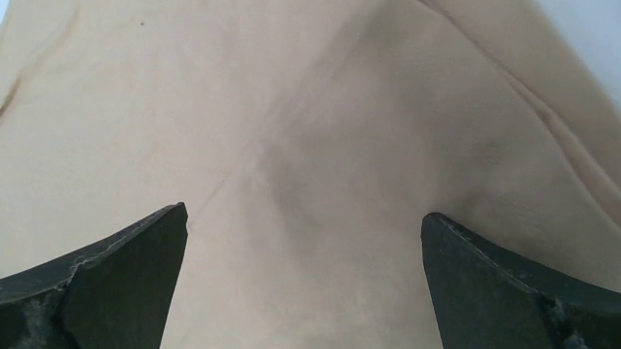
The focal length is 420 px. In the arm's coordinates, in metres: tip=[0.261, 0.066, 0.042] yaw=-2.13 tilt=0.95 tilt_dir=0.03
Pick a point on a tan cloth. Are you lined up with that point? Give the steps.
Tan cloth: at (226, 76)
Spot straight below the gripper: (346, 207)
Error right in the picture ≈ -0.067 m
Error up in the picture ≈ 0.055 m
Picture right, in the arm's axes = (cos(yaw), sin(yaw)) = (cos(-2.13), sin(-2.13)) = (-0.531, -0.848)
Picture up, in the arm's axes = (-sin(yaw), cos(yaw)) = (0.848, -0.531)
Move = error right · picture right + error up · picture up = -0.067 · (-0.531, -0.848) + 0.055 · (0.848, -0.531) = (0.082, 0.028) m
New position = tip + move = (0.261, 0.066) + (0.082, 0.028) = (0.343, 0.094) m
Distance to move = √(0.082² + 0.028²) = 0.087 m
Lined up (within 0.02 m)? 0.087 ≥ 0.02, so no
